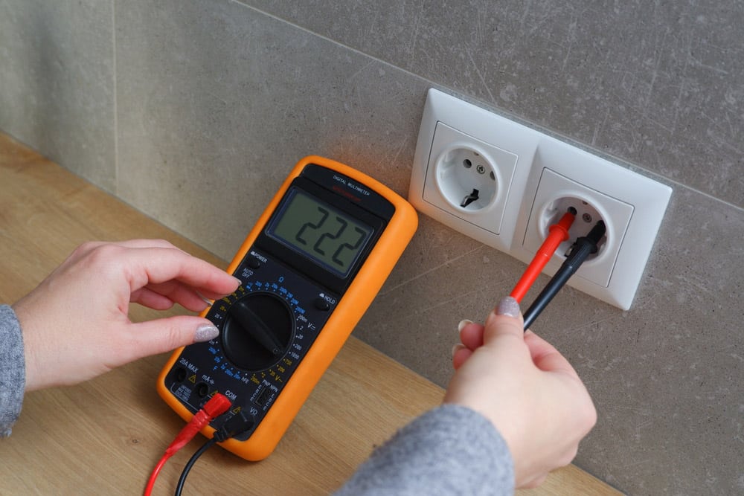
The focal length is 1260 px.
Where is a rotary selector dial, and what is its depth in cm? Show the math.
Location: (257, 331)
Edges: (239, 367), (275, 295)
Span in pixels = √((275 − 239)² + (367 − 295)²) = 80 px
Actual span ≈ 4.8 cm
Depth = focal length × actual span ÷ span in pixels = 1260 × 4.8 ÷ 80 = 75.6 cm
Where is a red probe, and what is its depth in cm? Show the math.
Location: (544, 253)
Edges: (515, 299), (574, 208)
Span in pixels = √((574 − 515)² + (299 − 208)²) = 108 px
Actual span ≈ 5.8 cm
Depth = focal length × actual span ÷ span in pixels = 1260 × 5.8 ÷ 108 = 67.7 cm
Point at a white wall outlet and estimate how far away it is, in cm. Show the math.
Location: (533, 194)
Edges: (419, 140), (649, 248)
Span in pixels = √((649 − 419)² + (248 − 140)²) = 254 px
Actual span ≈ 14.0 cm
Depth = focal length × actual span ÷ span in pixels = 1260 × 14.0 ÷ 254 = 69.4 cm
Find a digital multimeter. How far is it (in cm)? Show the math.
Location: (293, 299)
Edges: (206, 433), (369, 178)
Span in pixels = √((369 − 206)² + (433 − 178)²) = 303 px
Actual span ≈ 17.8 cm
Depth = focal length × actual span ÷ span in pixels = 1260 × 17.8 ÷ 303 = 74.0 cm
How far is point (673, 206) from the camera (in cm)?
65.1
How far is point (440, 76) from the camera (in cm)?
71.1
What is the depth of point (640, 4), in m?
0.627
